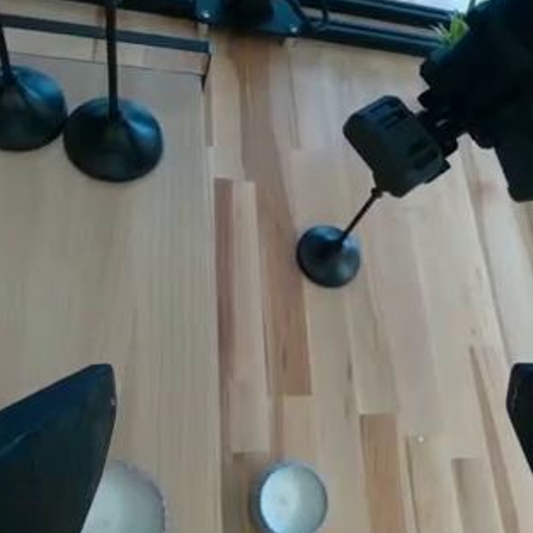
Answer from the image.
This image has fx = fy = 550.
Query: I'd like to know the width of the small blue-rimmed candle cup @ (288, 504). Answer in centimetres. Format: JSON
Result: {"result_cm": 6.3}
Query: Can you tell how far the small blue-rimmed candle cup @ (288, 504) is from the camera? Answer in centimetres. Format: JSON
Result: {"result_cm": 45.4}
